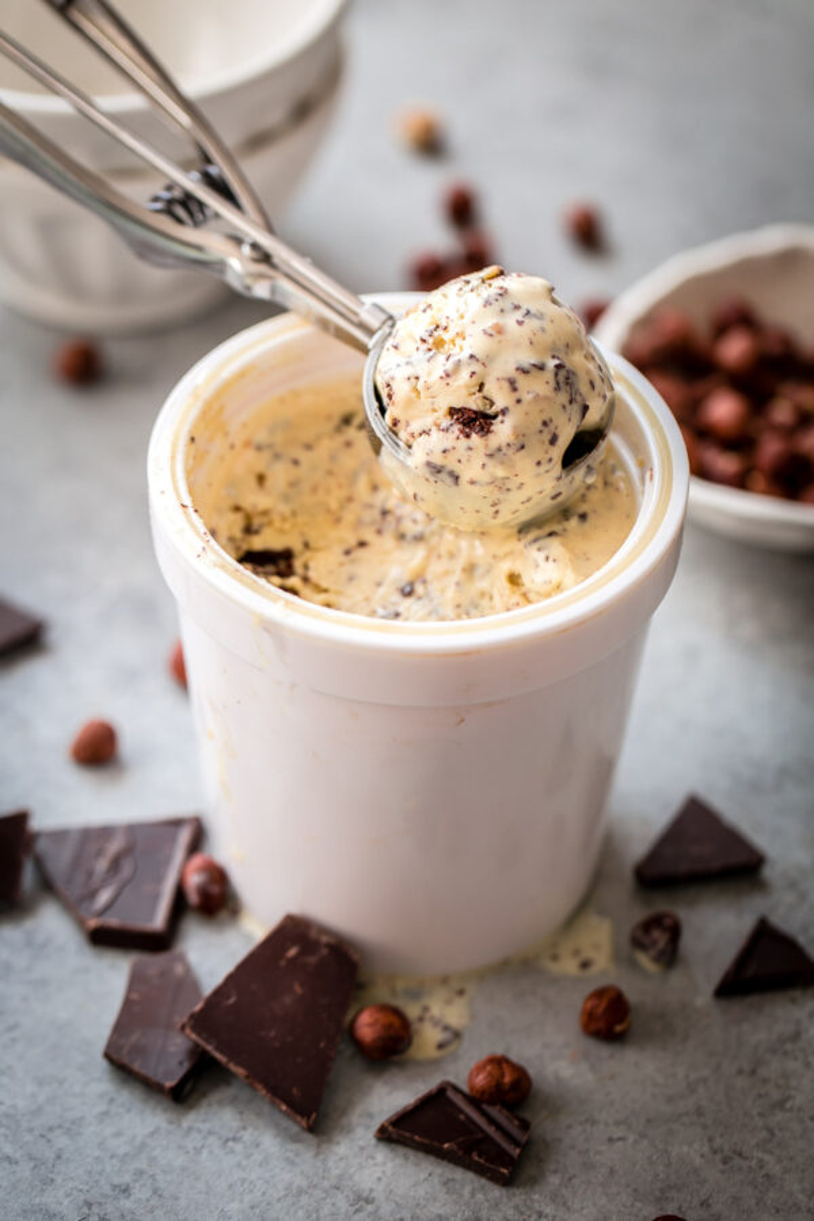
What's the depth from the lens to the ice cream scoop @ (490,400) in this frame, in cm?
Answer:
40.9
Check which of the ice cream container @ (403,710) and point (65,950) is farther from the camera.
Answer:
point (65,950)
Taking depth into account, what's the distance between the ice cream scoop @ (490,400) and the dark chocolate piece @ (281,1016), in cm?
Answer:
14.9
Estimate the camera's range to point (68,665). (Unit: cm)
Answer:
56.1
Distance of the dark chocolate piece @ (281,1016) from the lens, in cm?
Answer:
45.6
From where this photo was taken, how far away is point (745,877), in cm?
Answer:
51.2
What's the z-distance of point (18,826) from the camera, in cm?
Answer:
50.0
